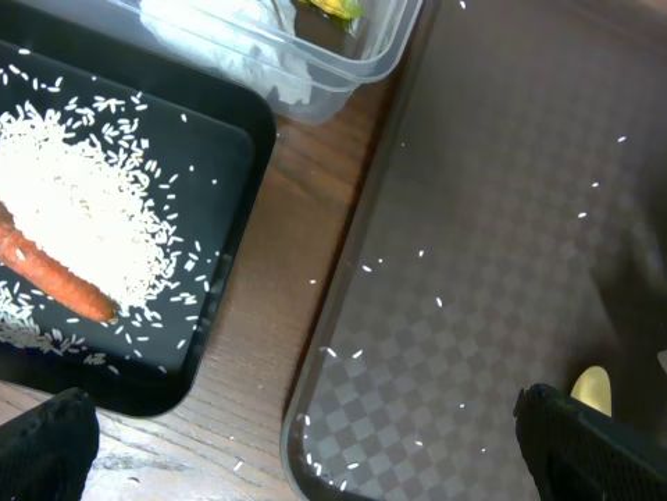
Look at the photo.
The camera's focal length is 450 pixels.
**Camera-to-spot at [431, 476] range?**
around 296 mm

**What's the z-distance of the spot at [260, 260] from the camera?**
around 285 mm

**For this photo, is the spot at [512, 99] or the spot at [17, 45] closer to the camera?**
the spot at [17, 45]

**Please verify whether the lens is less than 200 mm from the spot at [524, 75].**
no

**Tell me the distance between the spot at [431, 476] and the spot at [651, 288].**
around 212 mm

